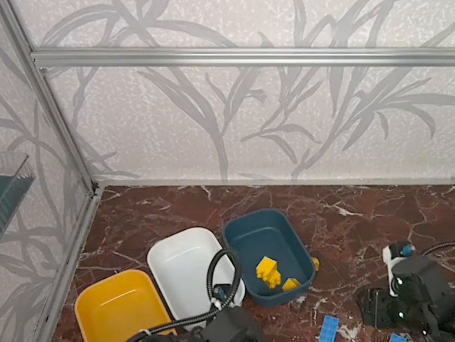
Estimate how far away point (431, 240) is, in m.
1.109
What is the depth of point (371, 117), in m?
1.121
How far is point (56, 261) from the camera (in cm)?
111.2
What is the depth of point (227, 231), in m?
1.051
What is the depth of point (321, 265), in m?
1.043
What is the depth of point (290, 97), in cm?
106.8
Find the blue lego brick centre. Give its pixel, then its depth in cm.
(329, 331), 93.5 cm
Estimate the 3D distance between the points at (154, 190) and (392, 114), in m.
0.682
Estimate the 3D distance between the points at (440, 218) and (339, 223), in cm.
27.0
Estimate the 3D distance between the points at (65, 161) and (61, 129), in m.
0.099
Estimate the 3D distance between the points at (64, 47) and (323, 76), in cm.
58.4
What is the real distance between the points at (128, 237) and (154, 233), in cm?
6.7
